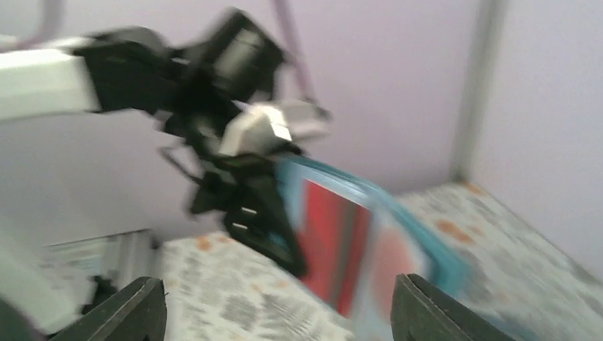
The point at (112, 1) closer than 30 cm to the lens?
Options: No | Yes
No
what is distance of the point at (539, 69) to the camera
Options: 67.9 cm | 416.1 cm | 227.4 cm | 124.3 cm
67.9 cm
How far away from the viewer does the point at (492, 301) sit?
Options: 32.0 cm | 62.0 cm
62.0 cm
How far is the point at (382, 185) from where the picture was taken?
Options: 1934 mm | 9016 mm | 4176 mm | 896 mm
896 mm
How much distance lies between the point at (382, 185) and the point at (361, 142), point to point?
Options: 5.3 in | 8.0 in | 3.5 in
5.3 in
